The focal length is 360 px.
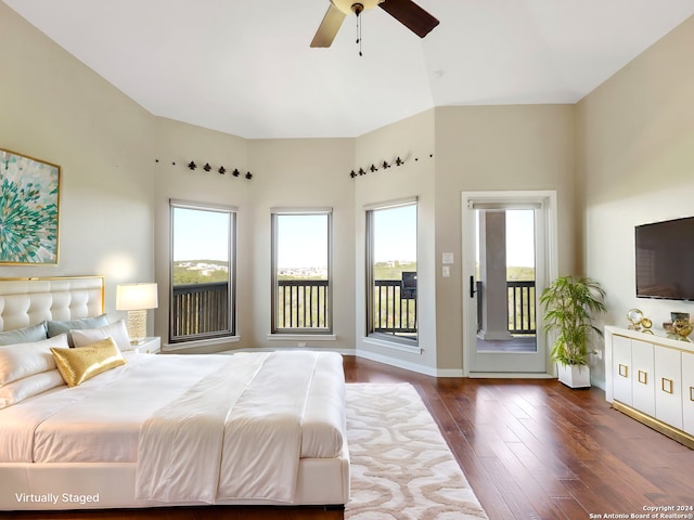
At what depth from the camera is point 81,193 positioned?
3.39 m

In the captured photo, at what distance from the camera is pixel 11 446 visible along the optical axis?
1.80 meters

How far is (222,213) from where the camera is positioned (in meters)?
5.00

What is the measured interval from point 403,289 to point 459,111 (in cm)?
226

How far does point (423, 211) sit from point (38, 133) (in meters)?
3.75

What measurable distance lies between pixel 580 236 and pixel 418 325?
6.89ft

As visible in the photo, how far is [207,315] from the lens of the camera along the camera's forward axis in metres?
4.86

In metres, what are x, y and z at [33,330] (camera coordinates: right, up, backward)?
(-2.22, -0.50, -2.58)

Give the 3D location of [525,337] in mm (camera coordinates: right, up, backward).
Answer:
(2084, -906, -4262)

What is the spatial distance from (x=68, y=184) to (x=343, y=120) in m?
3.09

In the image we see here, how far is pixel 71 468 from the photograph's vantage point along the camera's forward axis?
180 centimetres

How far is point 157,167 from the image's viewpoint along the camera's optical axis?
4414 mm

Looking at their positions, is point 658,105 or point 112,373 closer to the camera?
point 112,373

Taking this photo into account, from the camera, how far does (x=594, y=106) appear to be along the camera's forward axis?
387cm

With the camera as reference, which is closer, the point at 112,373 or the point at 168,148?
the point at 112,373

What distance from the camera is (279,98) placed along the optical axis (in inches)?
173

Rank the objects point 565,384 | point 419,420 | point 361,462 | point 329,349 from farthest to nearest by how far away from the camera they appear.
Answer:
1. point 329,349
2. point 565,384
3. point 419,420
4. point 361,462

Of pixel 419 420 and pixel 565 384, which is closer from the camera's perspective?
pixel 419 420

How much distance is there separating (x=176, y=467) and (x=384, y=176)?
3935mm

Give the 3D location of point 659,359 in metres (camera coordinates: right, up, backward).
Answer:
(2.39, -0.76, -2.78)

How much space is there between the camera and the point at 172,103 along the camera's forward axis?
4242 mm

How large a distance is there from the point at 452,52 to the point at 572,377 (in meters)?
3.52

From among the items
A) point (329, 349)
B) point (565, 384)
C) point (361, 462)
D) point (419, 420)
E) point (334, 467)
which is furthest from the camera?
point (329, 349)
